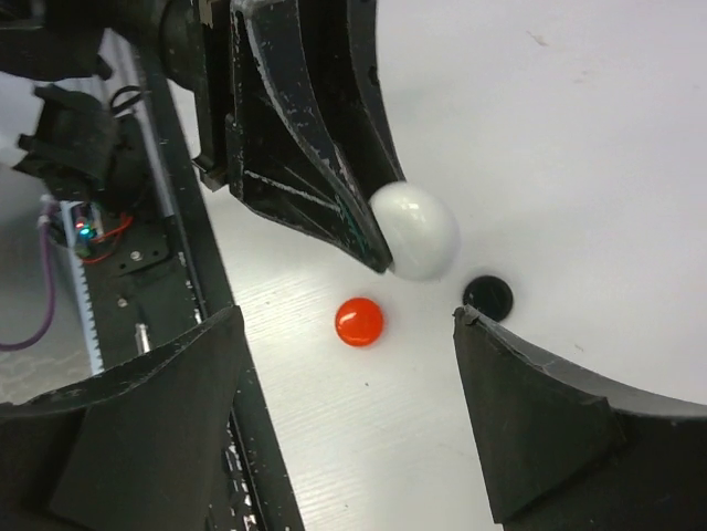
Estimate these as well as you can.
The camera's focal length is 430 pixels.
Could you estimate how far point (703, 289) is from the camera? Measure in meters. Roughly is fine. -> 0.41 m.
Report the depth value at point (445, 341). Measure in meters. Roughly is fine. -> 0.43 m.
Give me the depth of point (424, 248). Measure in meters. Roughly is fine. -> 0.19 m.
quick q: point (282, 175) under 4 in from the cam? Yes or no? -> No.
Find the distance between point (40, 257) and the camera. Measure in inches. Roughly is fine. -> 20 in.
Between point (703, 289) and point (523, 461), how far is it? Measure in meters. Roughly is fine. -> 0.44 m.
